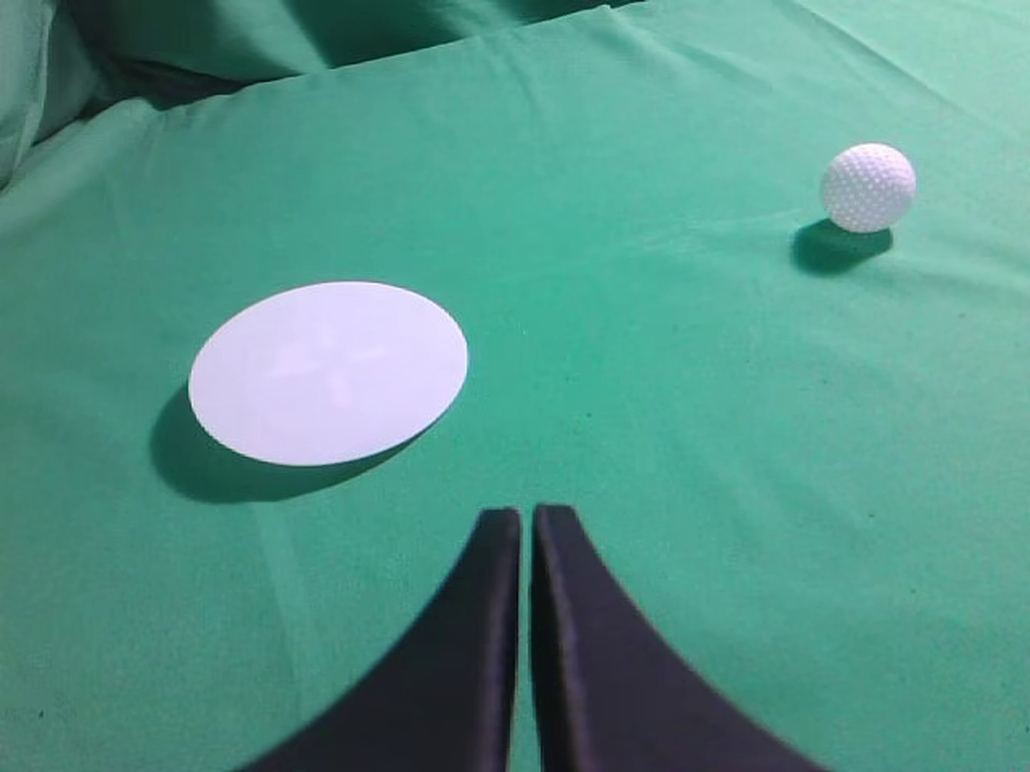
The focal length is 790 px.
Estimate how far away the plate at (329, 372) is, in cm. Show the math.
True span ≈ 11.8 cm
Opposite edges: (191, 399), (466, 347)
Span in the image = √((466 - 191)² + (399 - 347)²) = 280 px
Distance = focal length × true span / span in the image = 790 × 11.8 / 280 = 33.3 cm
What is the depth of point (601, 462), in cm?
29.4
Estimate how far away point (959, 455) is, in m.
0.273
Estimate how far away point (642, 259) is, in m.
0.388
